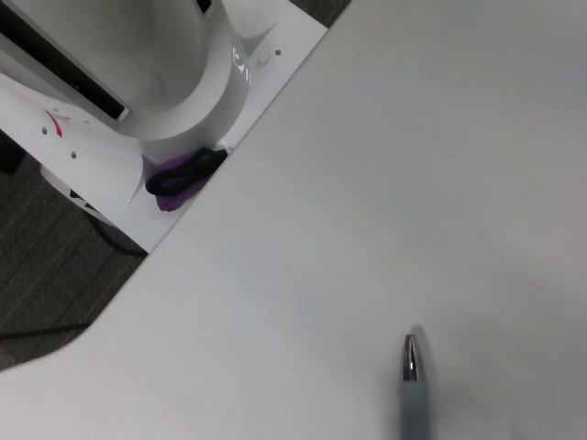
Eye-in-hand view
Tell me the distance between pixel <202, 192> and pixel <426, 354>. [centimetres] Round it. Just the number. 11
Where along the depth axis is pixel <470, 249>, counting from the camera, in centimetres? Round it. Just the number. 21
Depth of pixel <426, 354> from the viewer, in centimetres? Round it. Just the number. 21
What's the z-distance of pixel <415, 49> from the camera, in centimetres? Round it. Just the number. 23
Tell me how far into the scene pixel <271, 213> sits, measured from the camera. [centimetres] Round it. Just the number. 22
